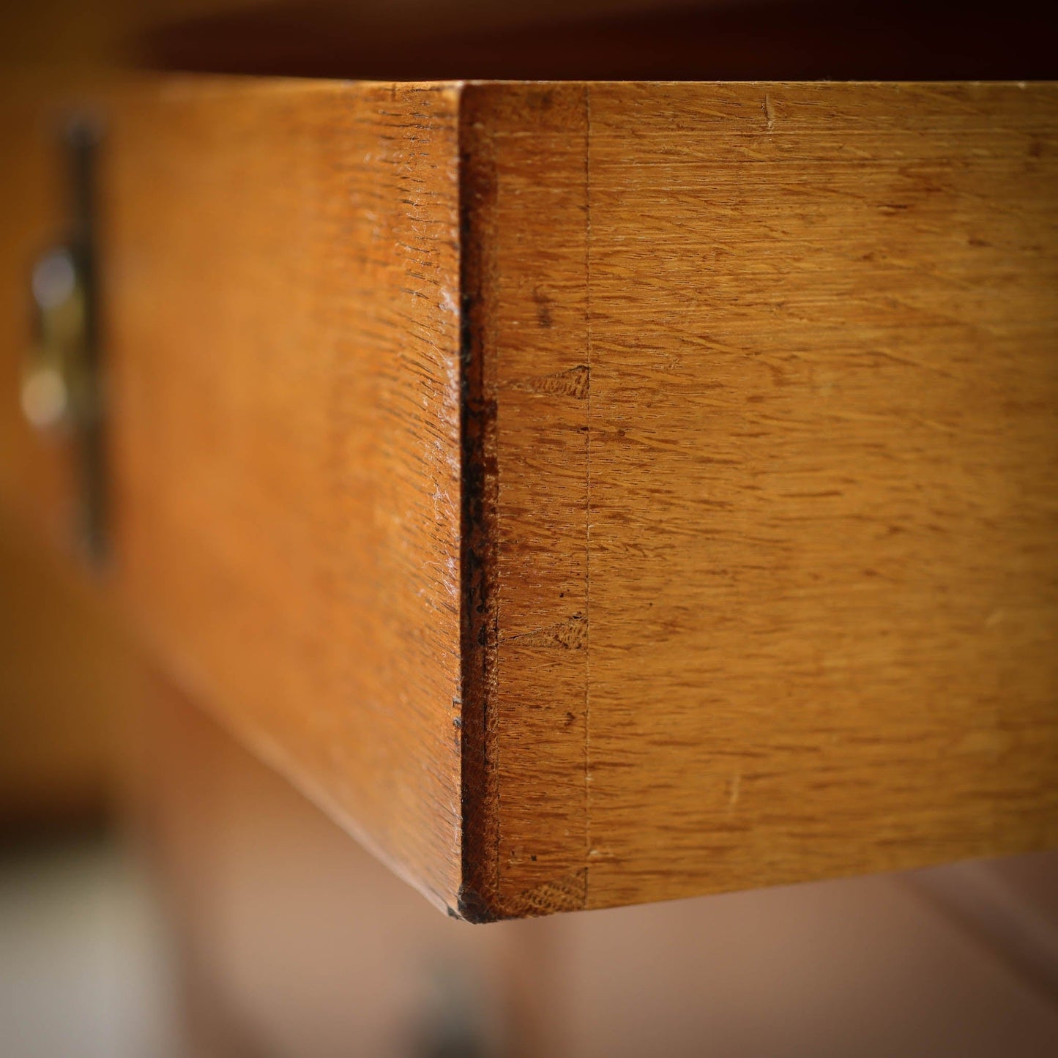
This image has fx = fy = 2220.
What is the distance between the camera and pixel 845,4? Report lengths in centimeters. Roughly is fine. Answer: 30 centimeters
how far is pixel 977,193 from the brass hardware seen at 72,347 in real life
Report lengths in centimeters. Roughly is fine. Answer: 24 centimeters
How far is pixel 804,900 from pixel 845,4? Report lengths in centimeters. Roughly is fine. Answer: 17 centimeters
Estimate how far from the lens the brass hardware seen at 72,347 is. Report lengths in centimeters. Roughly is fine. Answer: 43 centimeters
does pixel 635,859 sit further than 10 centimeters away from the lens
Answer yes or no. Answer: yes
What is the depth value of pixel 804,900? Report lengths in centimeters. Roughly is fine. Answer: 40 centimeters
